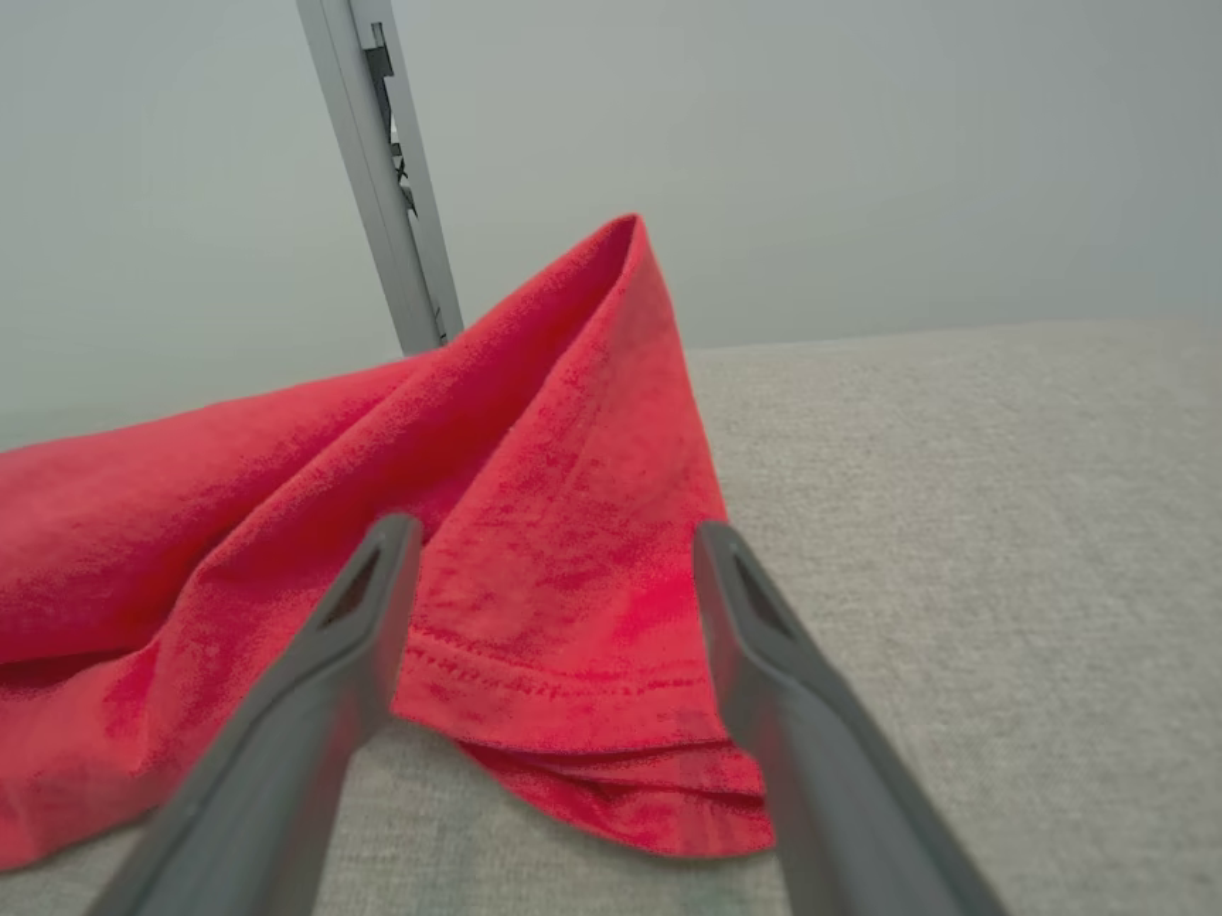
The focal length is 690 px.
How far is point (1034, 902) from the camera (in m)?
0.12
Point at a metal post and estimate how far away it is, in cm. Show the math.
Pixel: (383, 172)
Edge pixels: (349, 178), (425, 161)
Size in pixels = sqrt((425 - 349)**2 + (178 - 161)**2) = 78 px
True size ~ 6.5 cm
Distance from the camera = focal length * true size / size in pixels = 690 * 6.5 / 78 = 57.5 cm
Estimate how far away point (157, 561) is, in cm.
16.0
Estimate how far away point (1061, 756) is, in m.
0.14
